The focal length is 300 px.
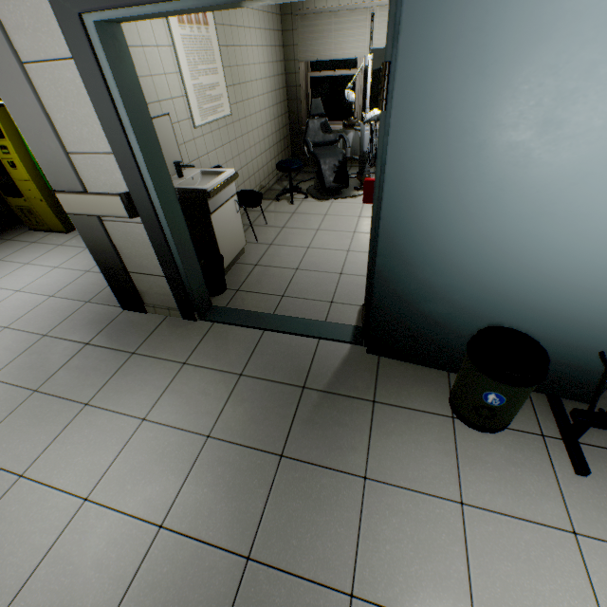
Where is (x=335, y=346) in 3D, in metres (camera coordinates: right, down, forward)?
(0.26, 0.35, 2.49)

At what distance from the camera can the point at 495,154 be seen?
51.9 inches

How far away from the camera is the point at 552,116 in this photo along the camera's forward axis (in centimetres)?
118

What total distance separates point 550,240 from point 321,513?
1782 mm

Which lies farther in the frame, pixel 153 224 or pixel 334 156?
pixel 334 156

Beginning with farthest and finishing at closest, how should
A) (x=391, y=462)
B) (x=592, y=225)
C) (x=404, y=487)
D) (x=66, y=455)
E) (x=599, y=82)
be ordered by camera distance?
(x=66, y=455) → (x=391, y=462) → (x=404, y=487) → (x=592, y=225) → (x=599, y=82)

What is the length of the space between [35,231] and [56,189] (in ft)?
11.0

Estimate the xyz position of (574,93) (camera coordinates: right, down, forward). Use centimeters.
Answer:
(100, -78, 112)

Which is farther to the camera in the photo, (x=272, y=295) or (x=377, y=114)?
(x=377, y=114)

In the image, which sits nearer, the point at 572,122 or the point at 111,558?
the point at 572,122

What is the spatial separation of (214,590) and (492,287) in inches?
80.5

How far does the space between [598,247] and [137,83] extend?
2632mm

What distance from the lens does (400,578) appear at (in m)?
1.38

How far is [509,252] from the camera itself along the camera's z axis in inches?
60.9

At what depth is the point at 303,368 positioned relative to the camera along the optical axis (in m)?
2.34

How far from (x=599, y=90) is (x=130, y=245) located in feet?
9.41

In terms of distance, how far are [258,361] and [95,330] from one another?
1.65 metres

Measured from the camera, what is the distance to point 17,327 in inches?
115

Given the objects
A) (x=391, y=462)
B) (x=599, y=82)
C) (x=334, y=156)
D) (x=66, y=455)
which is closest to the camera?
(x=599, y=82)

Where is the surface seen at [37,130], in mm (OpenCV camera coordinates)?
(-1758, -1144, 2006)

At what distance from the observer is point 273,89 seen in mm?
5273

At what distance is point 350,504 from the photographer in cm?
162

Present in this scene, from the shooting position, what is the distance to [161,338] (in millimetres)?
2697
